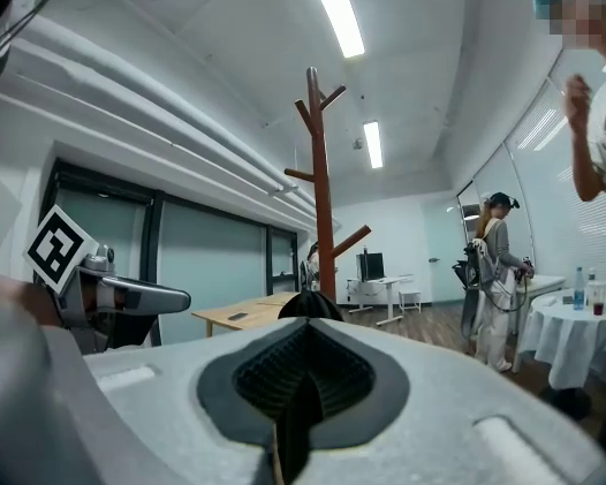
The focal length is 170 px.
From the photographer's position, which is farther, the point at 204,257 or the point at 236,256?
the point at 236,256

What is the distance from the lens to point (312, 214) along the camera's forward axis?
3.25 metres

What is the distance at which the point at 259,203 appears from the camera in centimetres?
229.0

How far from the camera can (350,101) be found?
2.23 meters

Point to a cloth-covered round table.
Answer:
(578, 334)

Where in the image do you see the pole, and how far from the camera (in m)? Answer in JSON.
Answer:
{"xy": [318, 173], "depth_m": 0.380}

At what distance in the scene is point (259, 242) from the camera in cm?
277.7

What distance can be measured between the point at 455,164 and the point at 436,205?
1.07 m

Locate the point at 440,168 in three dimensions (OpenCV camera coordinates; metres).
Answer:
(3.495, -1.841, 3.501)

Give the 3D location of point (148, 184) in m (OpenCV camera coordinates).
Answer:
(-1.402, -0.506, 1.217)

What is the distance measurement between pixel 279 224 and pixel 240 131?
1.54 m

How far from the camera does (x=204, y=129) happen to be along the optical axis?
97.5 centimetres

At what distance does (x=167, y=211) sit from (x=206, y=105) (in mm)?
1316

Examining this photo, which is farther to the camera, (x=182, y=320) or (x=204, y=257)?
(x=204, y=257)

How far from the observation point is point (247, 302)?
1.85 m

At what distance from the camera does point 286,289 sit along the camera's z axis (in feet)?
11.16

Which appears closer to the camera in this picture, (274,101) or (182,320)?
(182,320)

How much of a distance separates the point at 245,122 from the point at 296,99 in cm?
83.1

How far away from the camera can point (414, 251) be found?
11.943 ft
